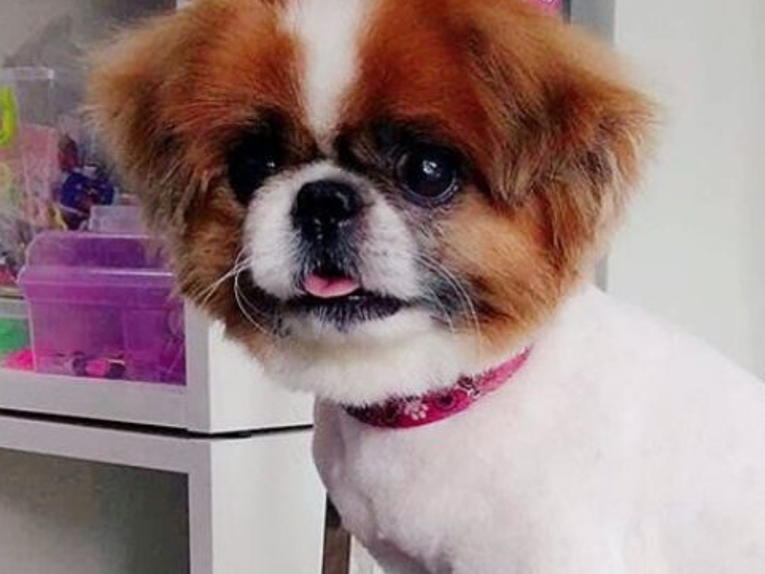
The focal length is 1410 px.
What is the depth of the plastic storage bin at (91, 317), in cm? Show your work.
Edge pixels: (24, 302), (183, 302)
Physical size ≈ 12.3 cm
Apparent size = 183 - 24 = 159 px
Distance from the camera = focal length × physical size / apparent size = 1410 × 12.3 / 159 = 109.1 cm
